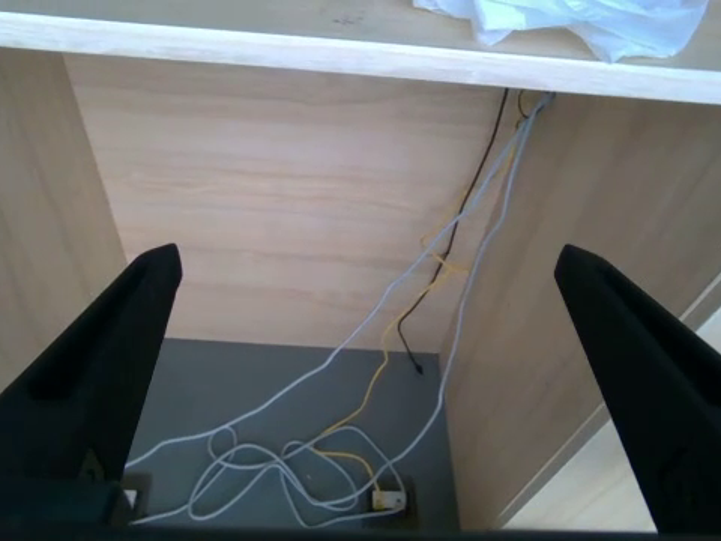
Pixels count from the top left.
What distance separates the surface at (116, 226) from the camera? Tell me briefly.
The distance between the lens and the surface at (116, 226) is 103.1 centimetres.
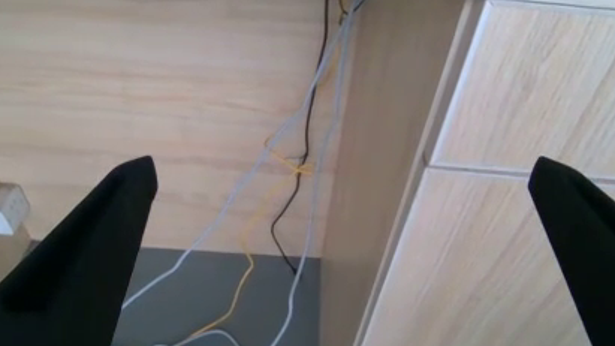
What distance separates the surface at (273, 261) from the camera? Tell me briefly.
The distance between the lens and the surface at (273, 261) is 128.8 centimetres.
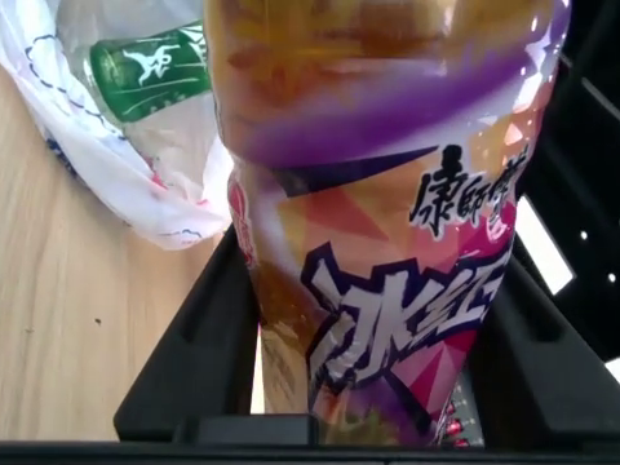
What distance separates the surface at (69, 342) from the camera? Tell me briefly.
The distance between the lens and the surface at (69, 342) is 26.0 centimetres.
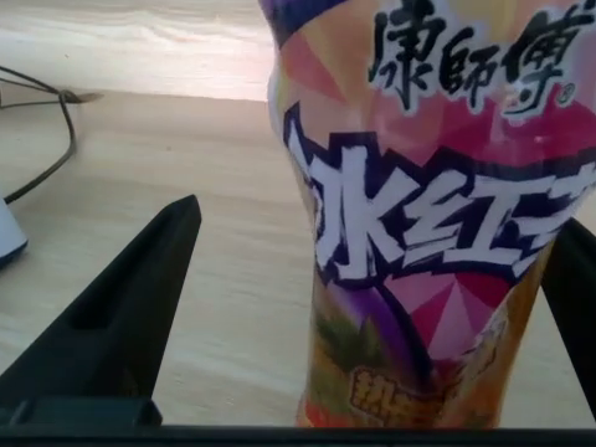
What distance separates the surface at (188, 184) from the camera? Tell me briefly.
The distance between the lens and the surface at (188, 184) is 35.1 centimetres.
